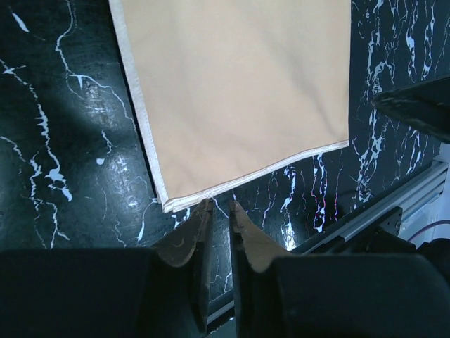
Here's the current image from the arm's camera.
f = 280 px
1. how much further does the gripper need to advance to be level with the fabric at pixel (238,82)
0.142 m
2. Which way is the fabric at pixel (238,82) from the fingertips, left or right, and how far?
right: 0.012 m
